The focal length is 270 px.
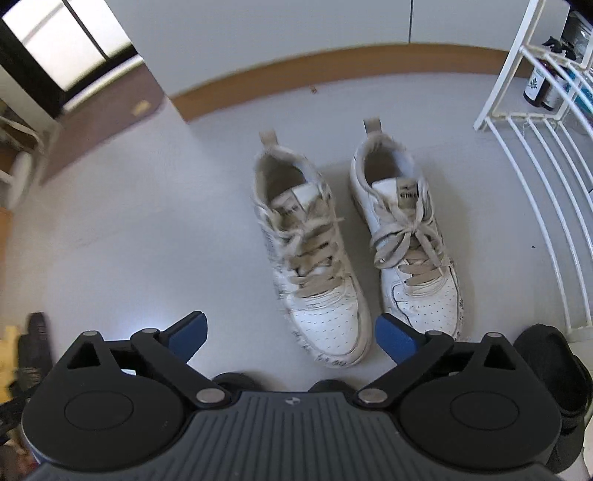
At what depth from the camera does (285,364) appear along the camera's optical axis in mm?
325

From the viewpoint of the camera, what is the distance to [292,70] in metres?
0.439

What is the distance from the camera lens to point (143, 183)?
0.476 meters

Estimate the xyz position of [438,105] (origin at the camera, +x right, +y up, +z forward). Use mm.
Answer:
(296, 293, 434)

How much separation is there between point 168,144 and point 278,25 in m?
0.324

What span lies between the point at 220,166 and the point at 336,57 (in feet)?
1.013

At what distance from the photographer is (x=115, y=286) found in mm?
412

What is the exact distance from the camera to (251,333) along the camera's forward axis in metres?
0.345

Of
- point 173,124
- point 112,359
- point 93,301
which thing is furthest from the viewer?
point 173,124

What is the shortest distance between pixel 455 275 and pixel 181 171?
47.7cm

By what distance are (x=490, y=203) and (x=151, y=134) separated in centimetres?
70.2

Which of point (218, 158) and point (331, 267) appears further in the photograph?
point (218, 158)

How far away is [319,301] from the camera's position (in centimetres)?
29.9

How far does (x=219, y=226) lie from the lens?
15.99 inches

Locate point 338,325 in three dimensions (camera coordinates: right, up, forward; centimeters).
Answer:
(5.2, -8.4, 29.4)

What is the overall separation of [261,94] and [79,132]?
2.276ft

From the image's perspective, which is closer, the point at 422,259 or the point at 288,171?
the point at 422,259

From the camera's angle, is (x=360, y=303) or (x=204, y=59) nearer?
(x=360, y=303)

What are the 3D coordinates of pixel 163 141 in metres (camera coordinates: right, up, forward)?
(-0.278, 0.237, 0.507)

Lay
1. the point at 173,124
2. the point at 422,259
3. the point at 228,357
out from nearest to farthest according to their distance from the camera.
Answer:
the point at 422,259, the point at 228,357, the point at 173,124

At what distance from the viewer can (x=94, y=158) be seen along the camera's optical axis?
562 mm

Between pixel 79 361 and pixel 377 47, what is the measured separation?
1.960 ft

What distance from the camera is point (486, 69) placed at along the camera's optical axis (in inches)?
16.93
